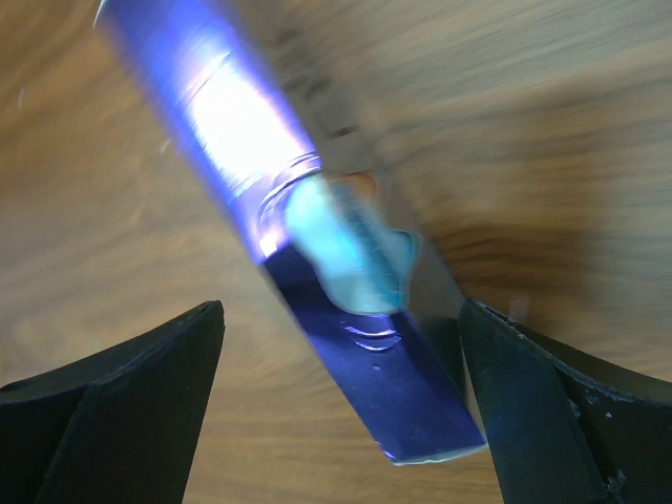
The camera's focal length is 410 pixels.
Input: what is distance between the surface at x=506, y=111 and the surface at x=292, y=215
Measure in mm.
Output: Around 81 mm, point to point.
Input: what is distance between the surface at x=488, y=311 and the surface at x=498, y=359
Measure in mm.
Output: Around 20 mm, point to point.
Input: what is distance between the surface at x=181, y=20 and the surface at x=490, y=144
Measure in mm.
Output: Around 106 mm, point to point.
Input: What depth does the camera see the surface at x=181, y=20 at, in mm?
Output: It's 119 mm away.
